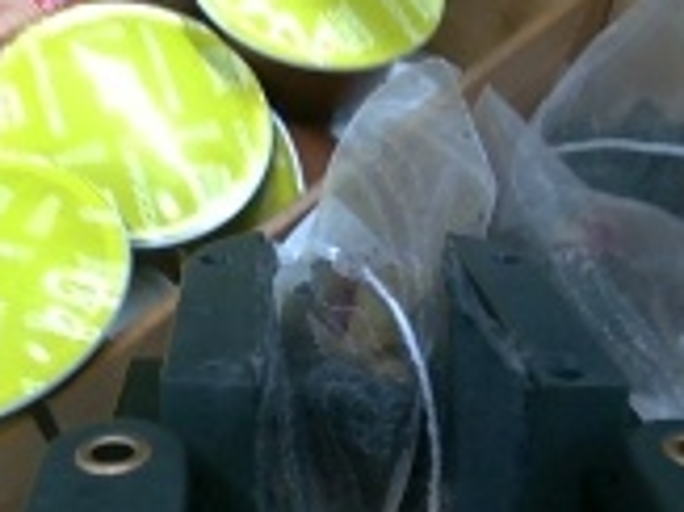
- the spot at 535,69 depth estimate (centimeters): 17.5
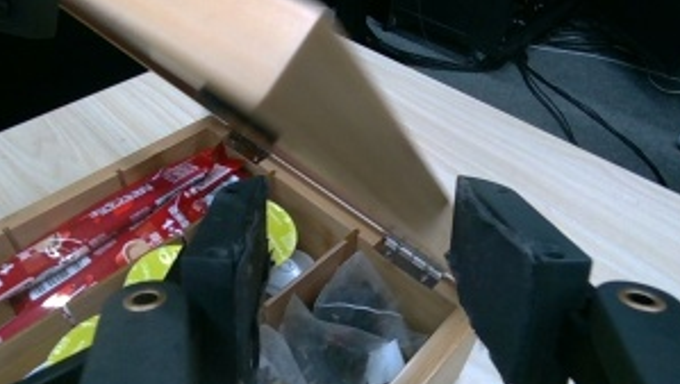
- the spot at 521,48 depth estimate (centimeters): 182.7
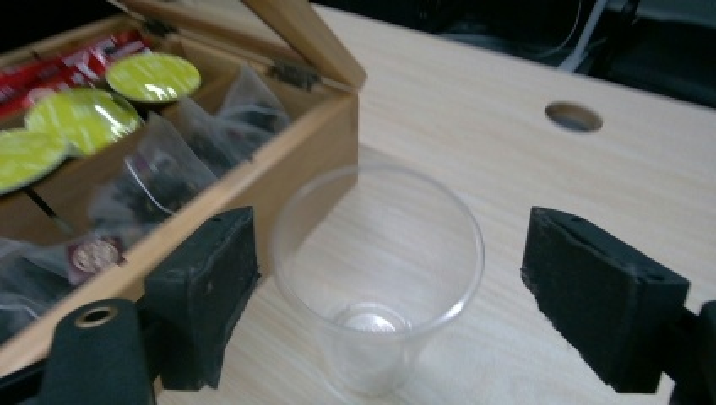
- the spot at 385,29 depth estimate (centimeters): 46.4
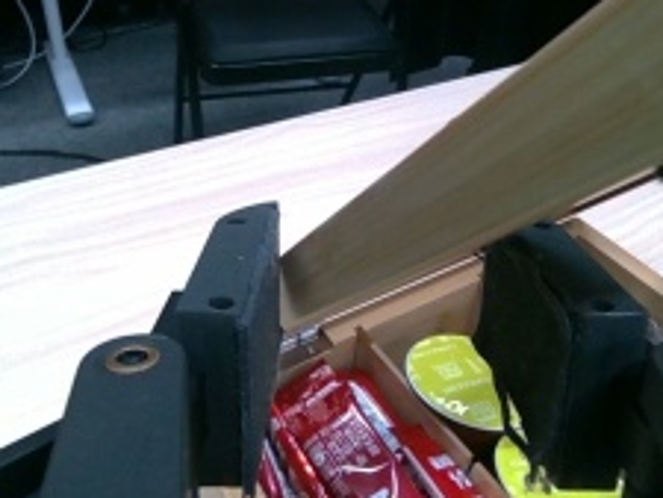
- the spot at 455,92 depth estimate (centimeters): 61.0
